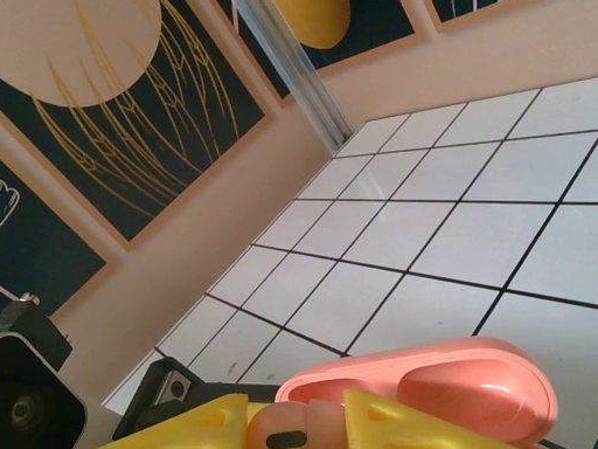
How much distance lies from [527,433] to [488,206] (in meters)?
0.388

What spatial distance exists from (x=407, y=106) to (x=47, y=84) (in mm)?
509

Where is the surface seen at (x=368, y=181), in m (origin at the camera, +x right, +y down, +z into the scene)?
(0.093, -0.057, 0.626)

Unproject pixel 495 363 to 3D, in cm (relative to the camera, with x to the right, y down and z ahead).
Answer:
(3.8, 2.6, 8.8)

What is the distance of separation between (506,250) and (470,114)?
0.916ft

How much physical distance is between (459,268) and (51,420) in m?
0.352

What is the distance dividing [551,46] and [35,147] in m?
0.632

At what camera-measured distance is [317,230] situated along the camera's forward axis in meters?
0.606

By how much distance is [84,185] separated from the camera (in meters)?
0.631

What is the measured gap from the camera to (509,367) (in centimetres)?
8.6

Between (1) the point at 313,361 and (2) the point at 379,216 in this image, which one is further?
(2) the point at 379,216

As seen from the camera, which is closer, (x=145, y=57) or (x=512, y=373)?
(x=512, y=373)

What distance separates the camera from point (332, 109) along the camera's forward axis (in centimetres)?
83.0

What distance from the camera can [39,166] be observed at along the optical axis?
23.54 inches

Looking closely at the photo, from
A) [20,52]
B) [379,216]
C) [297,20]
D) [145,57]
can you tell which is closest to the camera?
[379,216]

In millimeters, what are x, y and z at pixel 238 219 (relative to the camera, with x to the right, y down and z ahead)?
(-100, -8, 763)

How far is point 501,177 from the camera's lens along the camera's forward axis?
0.469m

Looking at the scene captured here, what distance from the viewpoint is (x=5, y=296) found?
1.901ft

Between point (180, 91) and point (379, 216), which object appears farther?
point (180, 91)

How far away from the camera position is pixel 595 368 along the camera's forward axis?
0.273 meters

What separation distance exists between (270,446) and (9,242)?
62.3cm

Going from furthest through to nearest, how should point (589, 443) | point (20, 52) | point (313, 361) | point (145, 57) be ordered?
point (145, 57) → point (20, 52) → point (313, 361) → point (589, 443)

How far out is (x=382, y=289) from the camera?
0.440 meters
